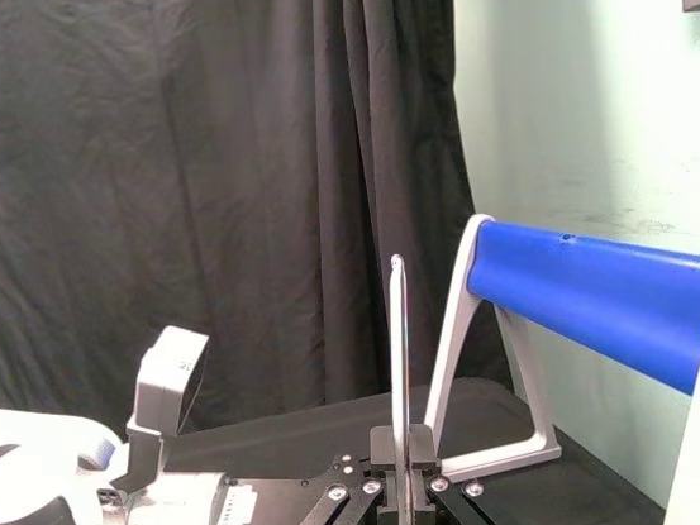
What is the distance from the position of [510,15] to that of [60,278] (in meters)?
1.25

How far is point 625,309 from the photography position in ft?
0.95

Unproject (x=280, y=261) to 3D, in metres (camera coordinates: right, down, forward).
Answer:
(-0.159, -0.003, 1.151)

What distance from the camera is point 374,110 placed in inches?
35.65

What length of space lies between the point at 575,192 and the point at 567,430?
0.52 m

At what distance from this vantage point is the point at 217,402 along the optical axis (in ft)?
4.20

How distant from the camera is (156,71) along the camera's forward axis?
116.0 cm

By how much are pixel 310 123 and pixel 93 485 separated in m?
0.85

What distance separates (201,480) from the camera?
33.6cm

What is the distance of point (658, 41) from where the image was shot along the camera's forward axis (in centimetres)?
68.4

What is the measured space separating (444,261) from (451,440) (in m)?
0.45

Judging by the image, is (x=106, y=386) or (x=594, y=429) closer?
(x=594, y=429)

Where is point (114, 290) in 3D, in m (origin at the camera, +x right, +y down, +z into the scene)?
(-0.592, 0.070, 1.275)

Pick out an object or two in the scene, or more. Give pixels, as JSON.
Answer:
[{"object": "rod", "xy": [399, 342]}]

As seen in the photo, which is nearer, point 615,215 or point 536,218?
point 615,215

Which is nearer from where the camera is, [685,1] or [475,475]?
[475,475]

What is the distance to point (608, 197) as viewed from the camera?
2.737ft

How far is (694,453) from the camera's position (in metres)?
0.23
